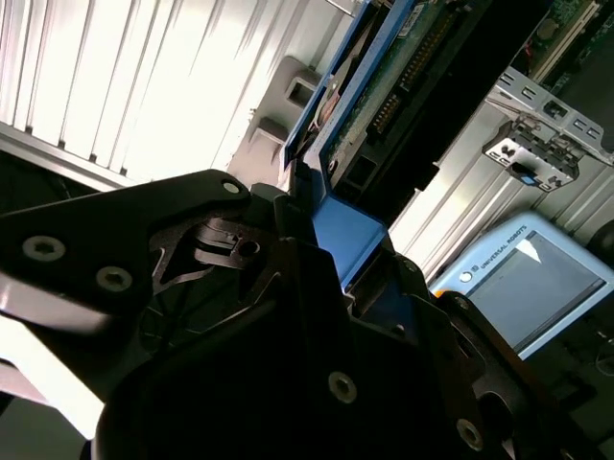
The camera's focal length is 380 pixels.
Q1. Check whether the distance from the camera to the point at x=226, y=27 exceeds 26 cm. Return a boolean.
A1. true

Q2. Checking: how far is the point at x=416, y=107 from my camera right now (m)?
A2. 0.118

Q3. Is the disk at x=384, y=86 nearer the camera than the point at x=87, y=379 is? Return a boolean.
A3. false

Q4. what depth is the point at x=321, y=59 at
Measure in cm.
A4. 42.9

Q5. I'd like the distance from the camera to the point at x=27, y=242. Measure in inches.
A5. 2.6

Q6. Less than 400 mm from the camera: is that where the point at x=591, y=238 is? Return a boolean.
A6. false

